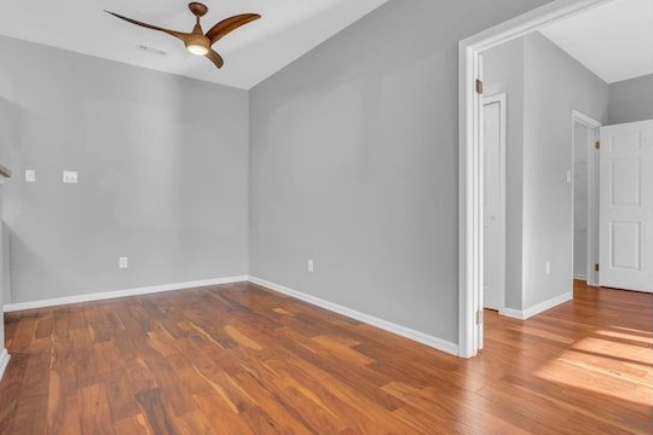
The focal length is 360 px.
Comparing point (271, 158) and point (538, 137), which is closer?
point (538, 137)

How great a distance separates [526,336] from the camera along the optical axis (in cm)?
271

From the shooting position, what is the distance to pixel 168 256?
426cm

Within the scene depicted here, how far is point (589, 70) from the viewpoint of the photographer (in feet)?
13.9

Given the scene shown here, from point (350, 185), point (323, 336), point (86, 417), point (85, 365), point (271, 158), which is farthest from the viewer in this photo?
point (271, 158)

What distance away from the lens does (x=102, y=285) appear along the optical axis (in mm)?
3846

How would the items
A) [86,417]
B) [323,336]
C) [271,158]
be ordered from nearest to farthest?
[86,417] → [323,336] → [271,158]

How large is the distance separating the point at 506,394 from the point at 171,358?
77.6 inches

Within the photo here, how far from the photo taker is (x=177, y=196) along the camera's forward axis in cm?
431

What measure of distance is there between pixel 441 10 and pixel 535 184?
1.86 meters

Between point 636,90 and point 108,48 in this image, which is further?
point 636,90

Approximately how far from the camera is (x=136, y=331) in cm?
283

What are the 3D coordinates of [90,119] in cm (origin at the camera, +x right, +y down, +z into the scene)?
(-248, -104, 375)

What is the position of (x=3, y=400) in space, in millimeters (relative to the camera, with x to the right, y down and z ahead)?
(-1589, 899, 1783)

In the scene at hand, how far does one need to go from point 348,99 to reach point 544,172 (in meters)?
2.03

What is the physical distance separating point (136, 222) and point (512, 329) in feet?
12.8

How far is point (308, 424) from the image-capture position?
160 centimetres

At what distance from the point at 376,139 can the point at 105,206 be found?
298cm

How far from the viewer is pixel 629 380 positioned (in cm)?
201

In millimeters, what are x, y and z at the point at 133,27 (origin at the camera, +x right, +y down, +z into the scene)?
(-1700, -1682, 3133)

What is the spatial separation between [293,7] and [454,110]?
1.59 m

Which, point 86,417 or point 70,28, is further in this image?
point 70,28

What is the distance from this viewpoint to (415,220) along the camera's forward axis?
2643 millimetres
